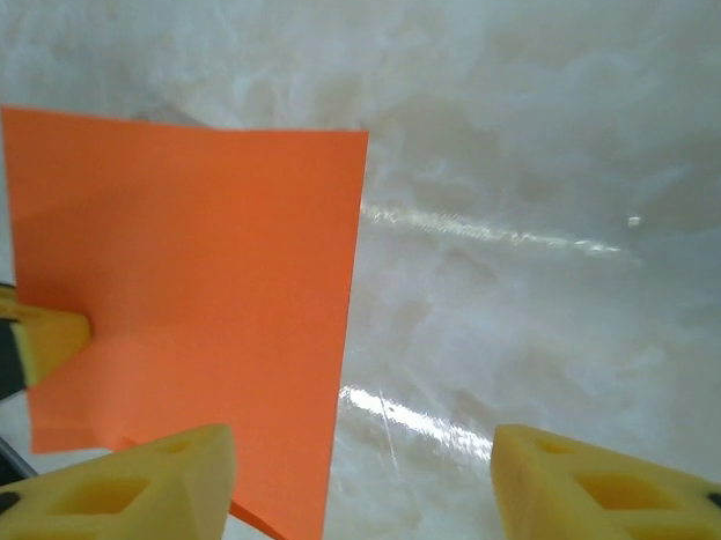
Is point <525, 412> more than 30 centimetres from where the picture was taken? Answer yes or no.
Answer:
No.
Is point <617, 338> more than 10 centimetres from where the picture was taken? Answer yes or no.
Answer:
Yes.
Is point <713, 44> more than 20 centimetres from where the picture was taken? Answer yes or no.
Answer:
No.
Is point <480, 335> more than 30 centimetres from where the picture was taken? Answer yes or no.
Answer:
No.
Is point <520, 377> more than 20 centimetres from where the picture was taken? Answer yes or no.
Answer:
No.
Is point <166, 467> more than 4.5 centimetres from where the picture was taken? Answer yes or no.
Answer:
Yes.
